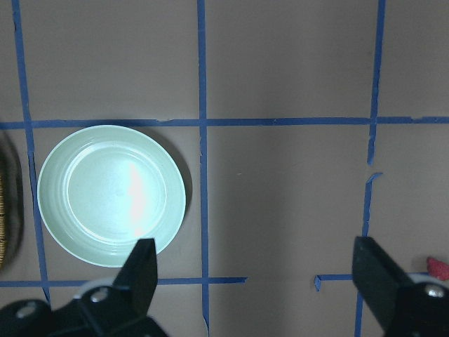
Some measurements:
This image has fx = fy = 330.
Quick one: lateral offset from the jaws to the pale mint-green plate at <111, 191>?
18.8 centimetres to the left
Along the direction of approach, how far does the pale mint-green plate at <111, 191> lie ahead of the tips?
approximately 29.7 centimetres
